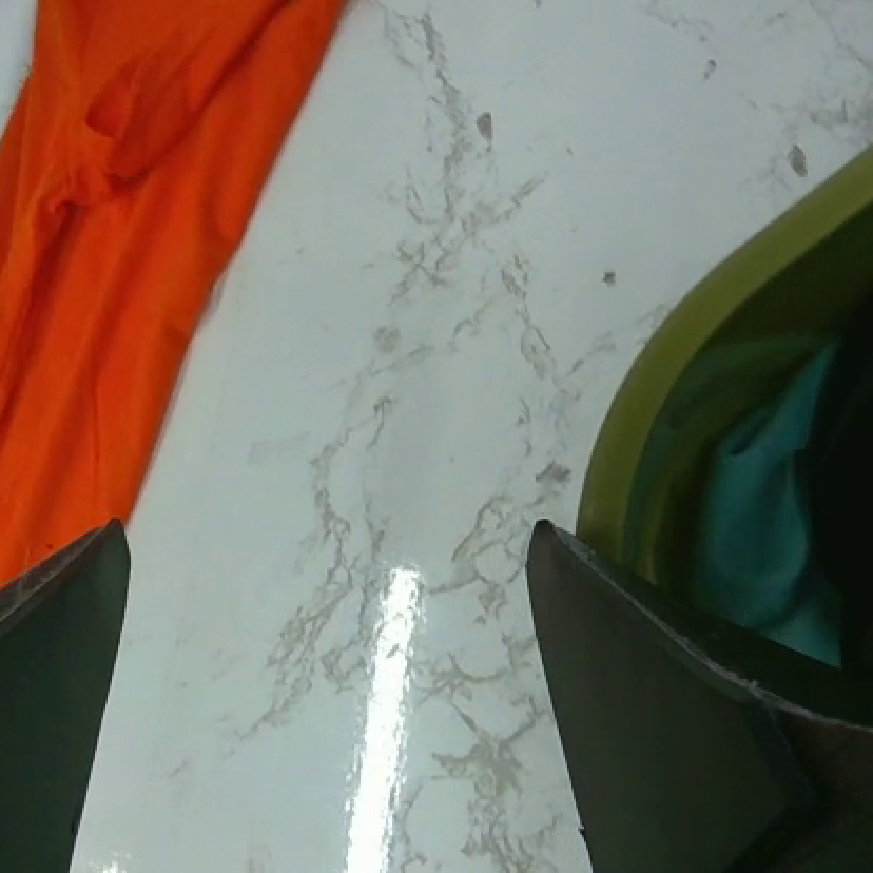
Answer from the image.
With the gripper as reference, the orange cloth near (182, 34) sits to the left.
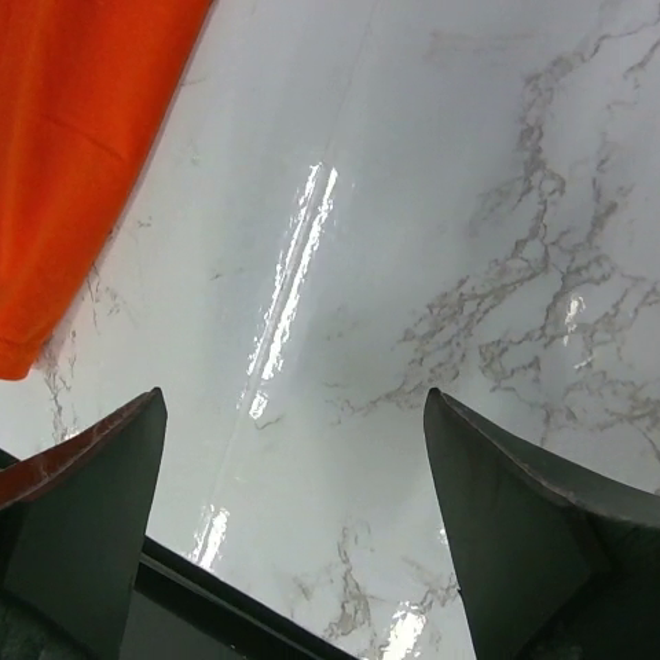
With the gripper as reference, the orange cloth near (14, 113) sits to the left.
